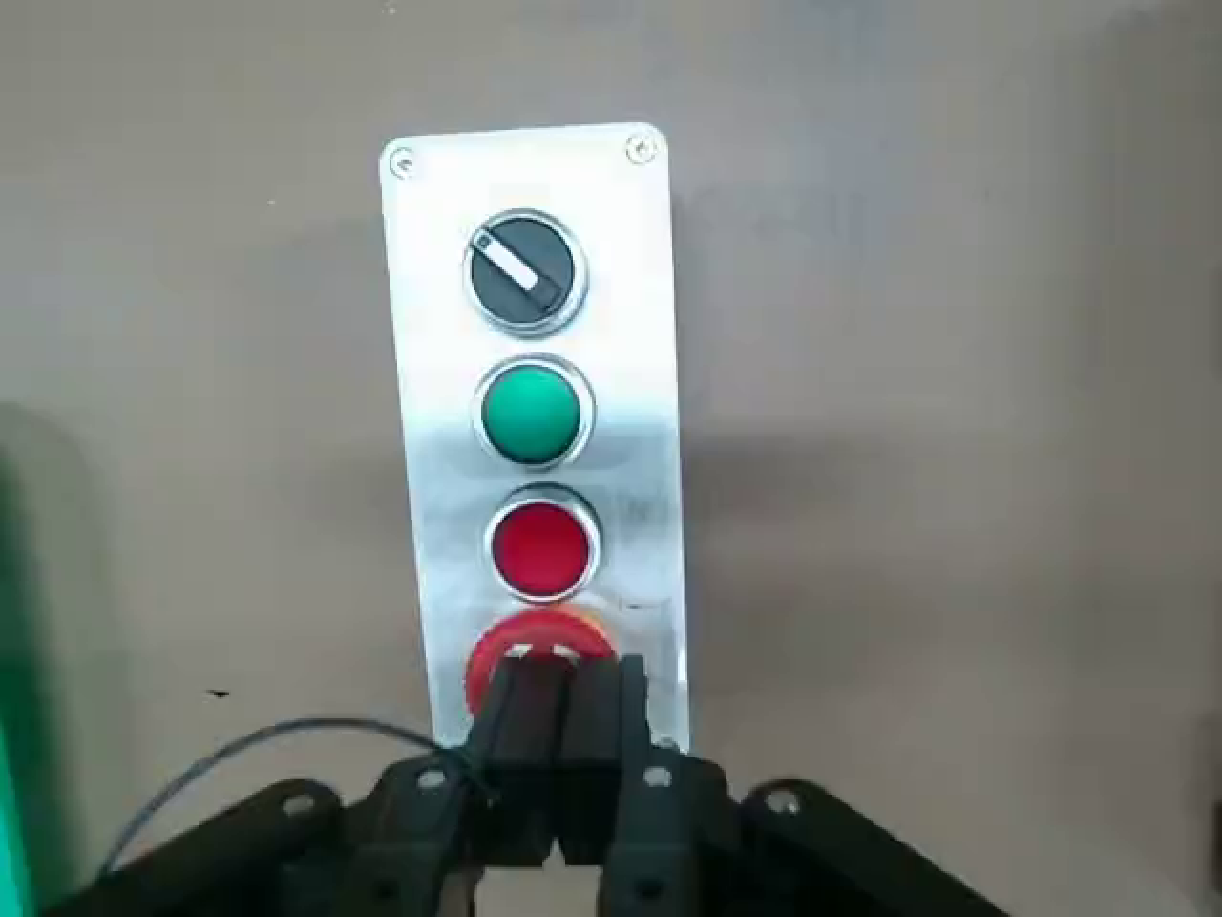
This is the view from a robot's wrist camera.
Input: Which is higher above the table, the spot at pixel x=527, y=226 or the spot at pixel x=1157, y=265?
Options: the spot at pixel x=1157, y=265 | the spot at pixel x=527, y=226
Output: the spot at pixel x=527, y=226
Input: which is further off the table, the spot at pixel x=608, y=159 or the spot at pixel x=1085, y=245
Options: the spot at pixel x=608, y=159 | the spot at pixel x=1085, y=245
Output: the spot at pixel x=608, y=159
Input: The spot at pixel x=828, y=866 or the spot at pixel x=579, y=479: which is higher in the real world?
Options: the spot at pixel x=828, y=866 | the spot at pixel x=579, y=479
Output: the spot at pixel x=828, y=866
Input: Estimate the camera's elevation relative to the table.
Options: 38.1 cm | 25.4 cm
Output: 25.4 cm
